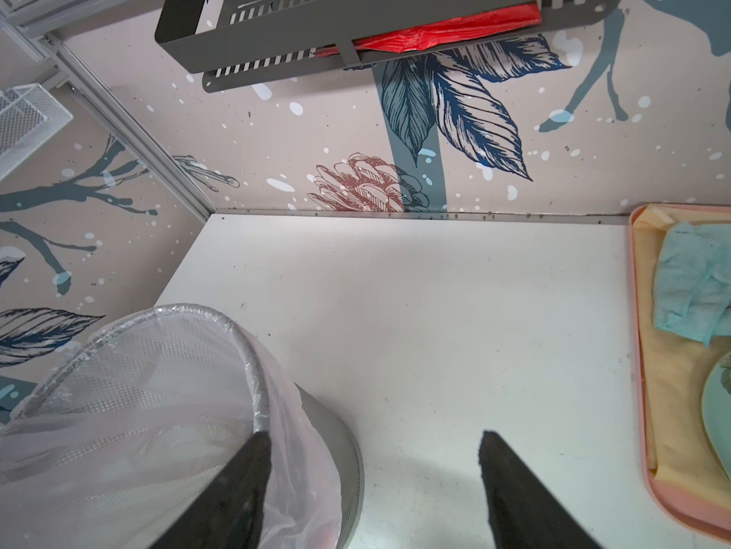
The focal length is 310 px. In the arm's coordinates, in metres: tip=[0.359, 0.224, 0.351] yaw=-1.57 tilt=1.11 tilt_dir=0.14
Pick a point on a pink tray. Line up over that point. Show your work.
Pink tray: pixel (697, 513)
Where the gripper would land: (448, 496)
Error right in the image ~ 0.234 m
Error up in the image ~ -0.014 m
Image right, in the arm's axes = (cos(yaw), sin(yaw)) = (cos(-1.57), sin(-1.57)) = (0.001, -1.000)
Image up, in the arm's axes = (-sin(yaw), cos(yaw)) = (1.000, 0.001)
Move = error right * image right + error up * image up = 0.234 * (0.001, -1.000) + (-0.014) * (1.000, 0.001) = (-0.014, -0.234) m
Target = tip + move = (0.359, 0.224) + (-0.014, -0.234) = (0.345, -0.010) m
Distance to move = sqrt((-0.014)**2 + (-0.234)**2) = 0.234 m
Lined up to begin with (within 0.02 m)? 0.234 >= 0.02, so no
